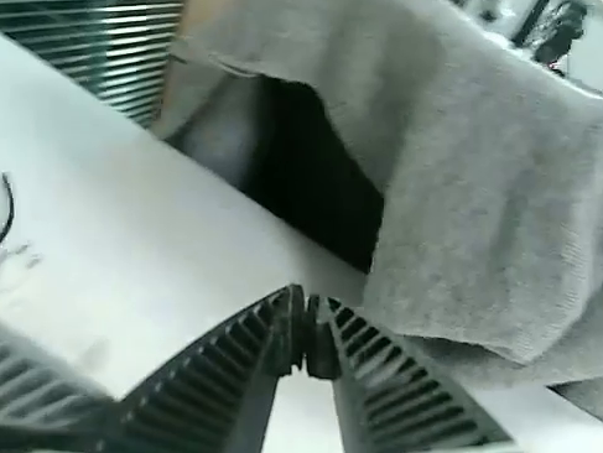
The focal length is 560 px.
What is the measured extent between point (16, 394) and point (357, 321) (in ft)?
0.211

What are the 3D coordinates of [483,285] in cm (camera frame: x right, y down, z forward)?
(10.8, 3.5, 33.3)

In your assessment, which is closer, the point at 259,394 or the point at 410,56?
the point at 259,394

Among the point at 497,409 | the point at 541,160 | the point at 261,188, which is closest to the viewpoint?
the point at 541,160

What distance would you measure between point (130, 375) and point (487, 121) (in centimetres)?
25.8

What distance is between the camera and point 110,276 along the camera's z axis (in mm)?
381

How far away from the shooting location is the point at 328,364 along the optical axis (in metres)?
0.119

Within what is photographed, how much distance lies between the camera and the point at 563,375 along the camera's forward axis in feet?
1.213

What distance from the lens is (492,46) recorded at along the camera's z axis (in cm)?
34.4

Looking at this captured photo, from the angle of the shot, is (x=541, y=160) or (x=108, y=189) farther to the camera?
(x=108, y=189)

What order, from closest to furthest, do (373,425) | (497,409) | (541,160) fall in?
(373,425) → (541,160) → (497,409)

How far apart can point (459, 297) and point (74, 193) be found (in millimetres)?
287

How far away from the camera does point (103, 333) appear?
34.9cm

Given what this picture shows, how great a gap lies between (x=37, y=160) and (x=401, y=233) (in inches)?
11.17

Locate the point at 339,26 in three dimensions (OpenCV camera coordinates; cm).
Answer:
(2.9, -15.2, 42.3)

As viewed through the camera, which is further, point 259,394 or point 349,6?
point 349,6

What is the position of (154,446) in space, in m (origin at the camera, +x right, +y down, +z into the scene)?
(-0.021, 0.032, 0.084)

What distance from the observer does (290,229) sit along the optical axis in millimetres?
481

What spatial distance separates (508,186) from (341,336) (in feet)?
0.798

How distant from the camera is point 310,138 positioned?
49.7 centimetres

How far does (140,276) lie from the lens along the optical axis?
1.278 ft

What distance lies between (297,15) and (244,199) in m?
0.158

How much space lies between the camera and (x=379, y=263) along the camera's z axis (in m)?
0.364
